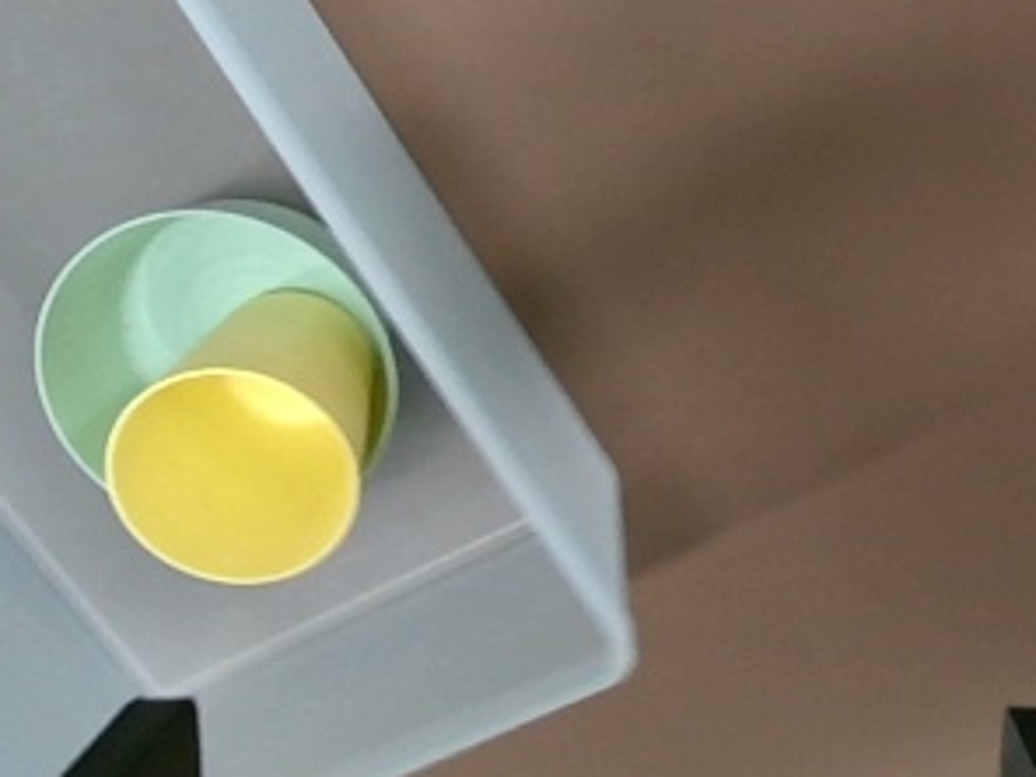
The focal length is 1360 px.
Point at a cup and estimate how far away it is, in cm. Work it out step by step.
Pixel: (236, 463)
Opposite edges: (154, 552), (370, 336)
Size in pixels = sqrt((370 - 154)^2 + (552 - 336)^2) = 305 px
True size: about 9.8 cm
Distance from the camera = focal length * true size / size in pixels = 1360 * 9.8 / 305 = 43.7 cm
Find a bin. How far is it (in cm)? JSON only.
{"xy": [264, 8], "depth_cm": 40.9}
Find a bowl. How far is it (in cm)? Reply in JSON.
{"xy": [141, 313], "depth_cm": 50.2}
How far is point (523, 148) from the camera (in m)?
0.476
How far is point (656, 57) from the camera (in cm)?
46.4
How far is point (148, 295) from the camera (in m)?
0.499
